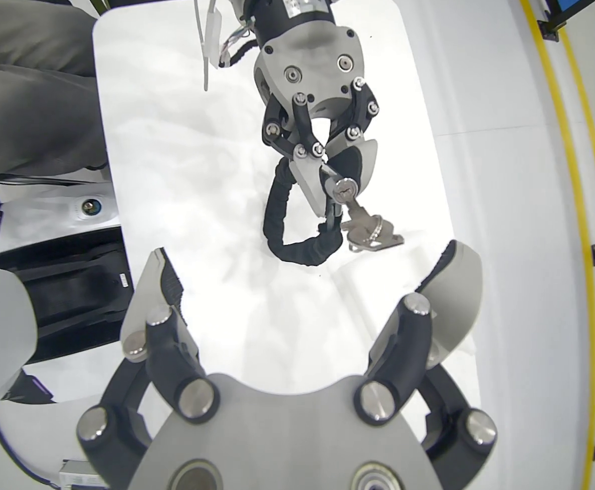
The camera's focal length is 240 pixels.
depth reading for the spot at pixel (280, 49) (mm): 149
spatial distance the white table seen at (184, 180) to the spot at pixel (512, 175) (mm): 1660
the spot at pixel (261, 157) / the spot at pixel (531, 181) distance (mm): 1673
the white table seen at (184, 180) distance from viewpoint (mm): 395
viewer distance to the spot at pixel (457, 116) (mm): 1187
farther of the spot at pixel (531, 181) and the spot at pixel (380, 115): spot at pixel (531, 181)
